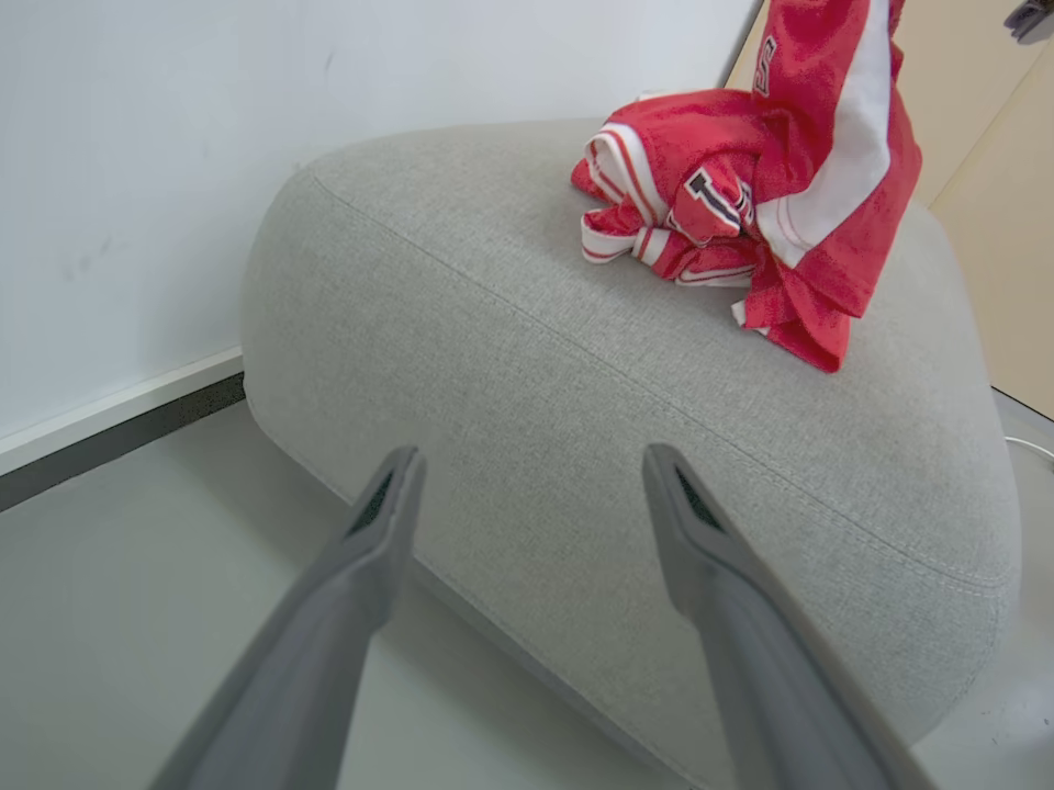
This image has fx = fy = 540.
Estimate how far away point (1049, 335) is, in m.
1.161
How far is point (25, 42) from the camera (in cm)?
30.0
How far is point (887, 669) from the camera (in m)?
0.262
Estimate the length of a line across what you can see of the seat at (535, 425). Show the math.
Actual size ≈ 52.7 cm
Endpoints: (244, 349), (1020, 552)
Size in pixels = √((1020 − 244)² + (552 − 349)²) = 802 px
